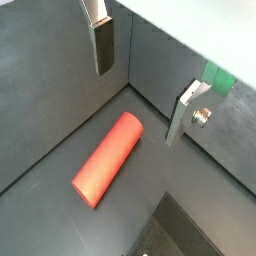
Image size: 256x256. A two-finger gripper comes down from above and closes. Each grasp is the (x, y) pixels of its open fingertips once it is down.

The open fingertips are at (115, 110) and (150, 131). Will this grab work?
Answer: No

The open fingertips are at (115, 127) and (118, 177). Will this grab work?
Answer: No

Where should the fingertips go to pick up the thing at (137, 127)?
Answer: [[90, 153], [131, 166]]

